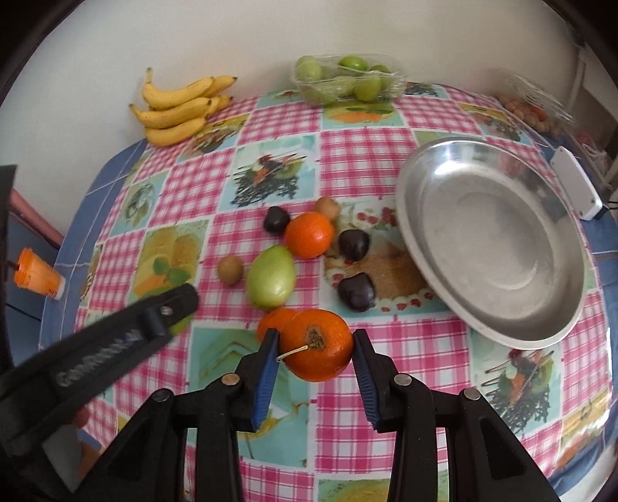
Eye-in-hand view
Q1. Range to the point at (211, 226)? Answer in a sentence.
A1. Looking through the camera, the point at (211, 226) is about 25.1 centimetres away.

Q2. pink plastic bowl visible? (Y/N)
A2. N

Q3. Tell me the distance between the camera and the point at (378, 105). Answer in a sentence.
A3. The point at (378, 105) is at a depth of 29.7 centimetres.

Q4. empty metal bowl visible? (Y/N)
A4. Y

